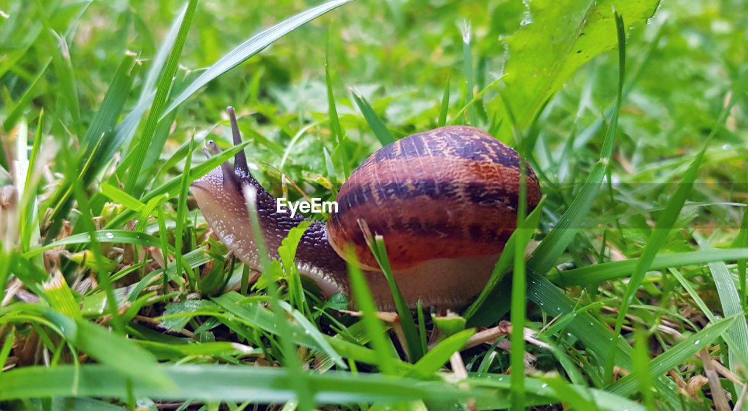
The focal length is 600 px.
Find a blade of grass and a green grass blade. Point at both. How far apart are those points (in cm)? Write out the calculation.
Blade of grass: pixel (590, 184), depth ~ 9.9 cm
Green grass blade: pixel (660, 237), depth ~ 8.2 cm
Difference across the image ~ 0.9 cm
Depth difference = 9.9 - 8.2 = 1.7 cm
Total distance = sqrt(difference across the image**2 + depth difference**2) = sqrt(0.9**2 + 1.7**2) = 1.9 cm
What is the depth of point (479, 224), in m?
0.097
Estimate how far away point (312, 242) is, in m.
0.108
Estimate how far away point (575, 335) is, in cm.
8.8
